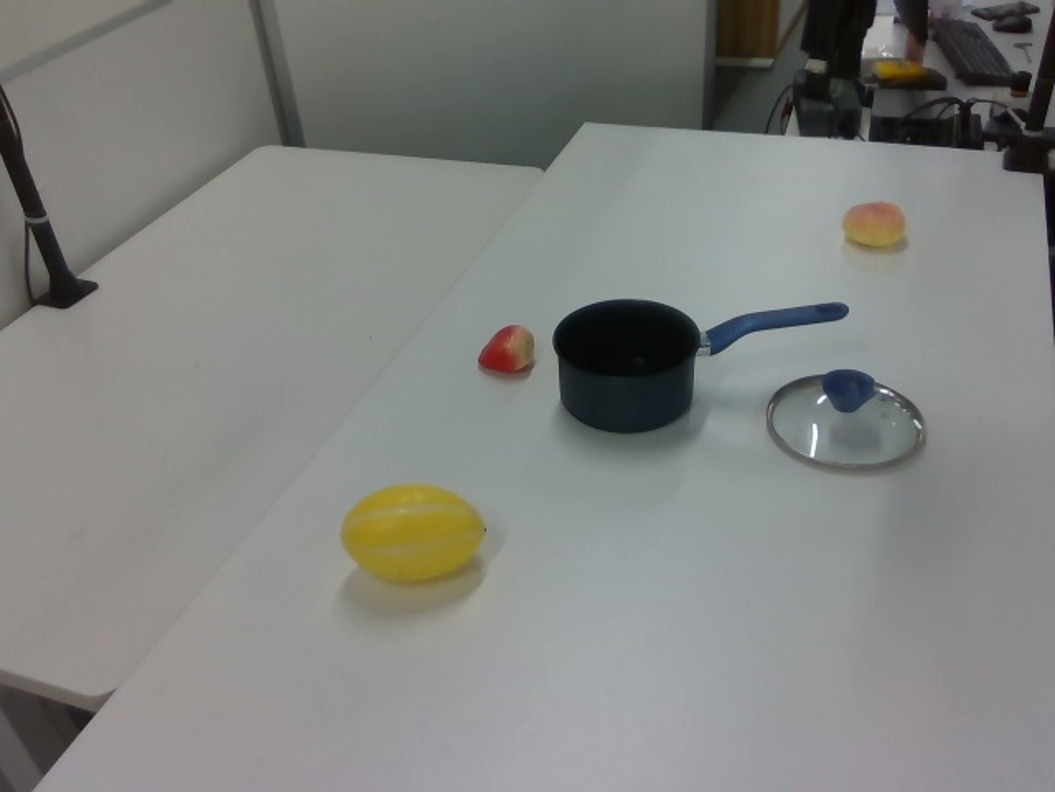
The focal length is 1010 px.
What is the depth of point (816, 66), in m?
0.913
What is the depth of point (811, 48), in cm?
88.9
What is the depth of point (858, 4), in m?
0.898
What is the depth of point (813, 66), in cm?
91.2
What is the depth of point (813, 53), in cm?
89.3
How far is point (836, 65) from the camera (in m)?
0.997
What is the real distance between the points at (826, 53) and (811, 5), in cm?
4.3
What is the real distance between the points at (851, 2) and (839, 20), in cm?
1.7
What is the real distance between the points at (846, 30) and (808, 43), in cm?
3.9
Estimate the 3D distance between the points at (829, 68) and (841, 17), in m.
0.046
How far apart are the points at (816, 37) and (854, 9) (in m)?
0.039
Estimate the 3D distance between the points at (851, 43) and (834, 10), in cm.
12.4
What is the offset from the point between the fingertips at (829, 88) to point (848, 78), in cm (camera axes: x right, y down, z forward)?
2.7, -1.9, 2.9
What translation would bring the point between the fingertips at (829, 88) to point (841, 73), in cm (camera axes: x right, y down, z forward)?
2.1, -2.4, 3.0
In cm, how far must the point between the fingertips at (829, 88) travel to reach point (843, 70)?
4.4
